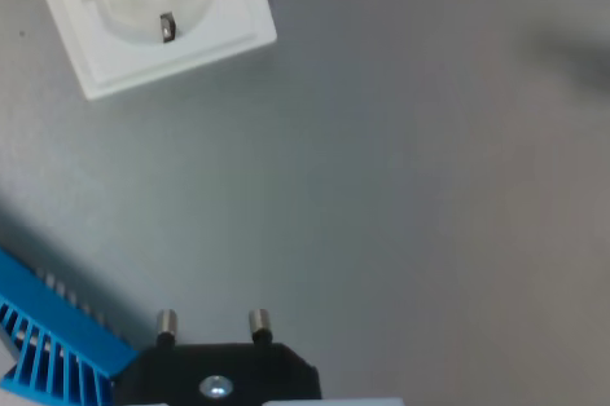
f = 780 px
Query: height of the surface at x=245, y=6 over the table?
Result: Relative to the table, the height of the surface at x=245, y=6 is 5cm.
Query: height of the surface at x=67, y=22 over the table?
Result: Relative to the table, the height of the surface at x=67, y=22 is 5cm.
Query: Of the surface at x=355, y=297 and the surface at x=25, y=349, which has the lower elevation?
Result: The one that's lower is the surface at x=355, y=297.
